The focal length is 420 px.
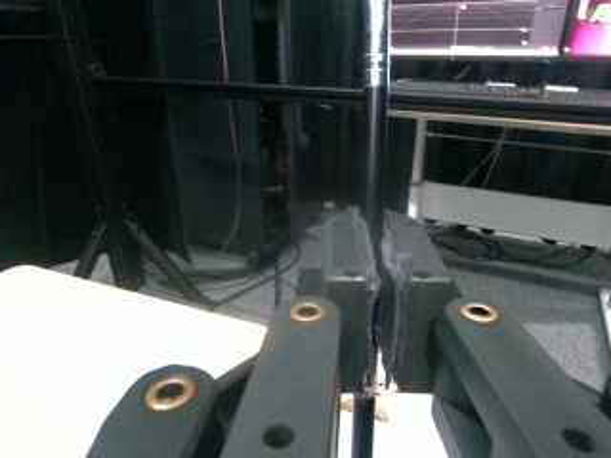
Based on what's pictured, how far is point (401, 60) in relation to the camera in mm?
1526

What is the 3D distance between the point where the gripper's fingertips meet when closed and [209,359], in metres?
0.371

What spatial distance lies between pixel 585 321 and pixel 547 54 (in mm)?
931

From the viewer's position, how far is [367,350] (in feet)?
0.260

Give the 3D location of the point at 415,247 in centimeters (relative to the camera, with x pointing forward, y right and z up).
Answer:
(8.7, 2.3, -0.4)

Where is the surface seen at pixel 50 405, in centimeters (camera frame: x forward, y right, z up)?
(36.7, -21.9, -15.2)

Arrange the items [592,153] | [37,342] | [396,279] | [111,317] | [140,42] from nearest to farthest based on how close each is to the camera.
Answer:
[396,279] < [37,342] < [111,317] < [140,42] < [592,153]

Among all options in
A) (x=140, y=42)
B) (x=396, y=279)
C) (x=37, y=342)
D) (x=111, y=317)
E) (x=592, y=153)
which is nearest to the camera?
(x=396, y=279)

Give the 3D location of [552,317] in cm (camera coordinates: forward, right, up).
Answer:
(144.8, 89.5, -32.1)

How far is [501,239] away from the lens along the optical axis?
1.979m

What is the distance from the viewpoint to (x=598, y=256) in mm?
1813

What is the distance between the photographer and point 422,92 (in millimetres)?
917

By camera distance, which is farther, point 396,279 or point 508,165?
point 508,165

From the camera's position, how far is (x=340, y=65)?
1819 mm

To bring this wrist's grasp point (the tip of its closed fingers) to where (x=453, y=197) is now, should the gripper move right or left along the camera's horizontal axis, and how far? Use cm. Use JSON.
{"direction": "right", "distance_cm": 54.6}

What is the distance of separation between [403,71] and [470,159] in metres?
0.439

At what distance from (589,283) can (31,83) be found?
210.0 centimetres

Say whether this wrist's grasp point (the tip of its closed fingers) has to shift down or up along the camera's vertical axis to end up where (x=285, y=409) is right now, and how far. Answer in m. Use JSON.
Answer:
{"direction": "down", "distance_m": 0.016}

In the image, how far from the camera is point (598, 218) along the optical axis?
1.343m

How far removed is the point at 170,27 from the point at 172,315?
115.7 centimetres

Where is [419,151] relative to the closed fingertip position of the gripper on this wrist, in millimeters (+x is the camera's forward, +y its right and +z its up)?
(1407, 408, 294)

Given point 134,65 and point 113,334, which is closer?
point 113,334

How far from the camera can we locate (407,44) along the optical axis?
4.812ft

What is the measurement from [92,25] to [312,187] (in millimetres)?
996

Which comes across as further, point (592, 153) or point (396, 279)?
point (592, 153)

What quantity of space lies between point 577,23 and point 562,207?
0.578 m

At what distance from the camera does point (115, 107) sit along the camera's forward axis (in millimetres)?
1403
